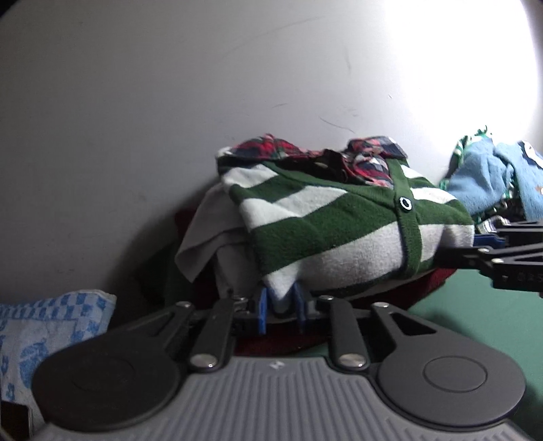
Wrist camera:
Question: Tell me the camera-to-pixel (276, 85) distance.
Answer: Maybe 28.2 cm.

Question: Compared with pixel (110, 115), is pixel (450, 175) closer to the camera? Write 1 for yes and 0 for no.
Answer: 0

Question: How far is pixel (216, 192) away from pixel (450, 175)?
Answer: Roughly 49.6 cm in a straight line.

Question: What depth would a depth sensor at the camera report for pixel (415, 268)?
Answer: 16.9 cm from the camera.

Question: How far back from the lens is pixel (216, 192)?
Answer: The camera is 26.2 cm from pixel (216, 192).

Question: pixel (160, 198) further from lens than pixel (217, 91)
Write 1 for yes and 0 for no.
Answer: 1

